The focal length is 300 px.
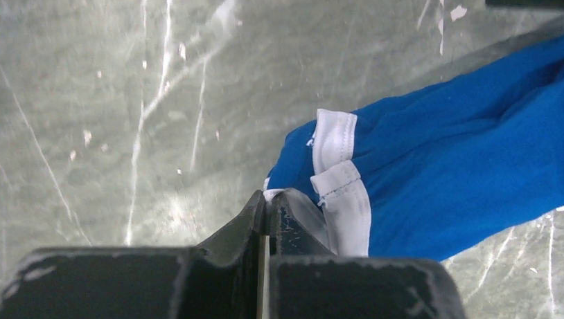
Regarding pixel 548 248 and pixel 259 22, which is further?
pixel 548 248

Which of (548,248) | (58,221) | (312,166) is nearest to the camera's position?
(312,166)

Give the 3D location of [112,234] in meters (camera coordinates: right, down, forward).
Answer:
(-0.097, 0.043, 0.170)

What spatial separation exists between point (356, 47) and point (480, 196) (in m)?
0.105

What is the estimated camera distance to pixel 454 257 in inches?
7.52

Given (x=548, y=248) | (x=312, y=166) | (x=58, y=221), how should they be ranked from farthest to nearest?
(x=548, y=248)
(x=58, y=221)
(x=312, y=166)

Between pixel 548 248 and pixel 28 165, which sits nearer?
pixel 28 165

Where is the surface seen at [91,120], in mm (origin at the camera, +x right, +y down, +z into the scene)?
(-99, -20, 154)

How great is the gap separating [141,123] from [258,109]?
0.203ft

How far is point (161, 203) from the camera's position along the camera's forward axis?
0.168m

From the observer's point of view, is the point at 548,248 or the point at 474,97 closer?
the point at 474,97

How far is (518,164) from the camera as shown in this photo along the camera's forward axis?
15.9cm

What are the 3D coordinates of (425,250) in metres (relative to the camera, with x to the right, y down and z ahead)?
(0.080, 0.051, 0.166)

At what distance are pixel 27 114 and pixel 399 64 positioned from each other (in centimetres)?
19.5

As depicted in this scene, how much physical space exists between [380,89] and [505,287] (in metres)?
0.164

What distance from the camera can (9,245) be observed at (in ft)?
0.547

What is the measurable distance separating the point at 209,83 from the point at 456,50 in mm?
134

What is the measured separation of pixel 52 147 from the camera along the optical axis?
156 mm

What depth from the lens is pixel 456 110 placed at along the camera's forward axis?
155mm

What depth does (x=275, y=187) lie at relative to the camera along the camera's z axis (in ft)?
0.461

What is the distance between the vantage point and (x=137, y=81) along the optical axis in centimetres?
15.2

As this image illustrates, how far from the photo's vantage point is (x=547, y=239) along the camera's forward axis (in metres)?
0.194

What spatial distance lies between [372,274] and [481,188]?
0.161 meters
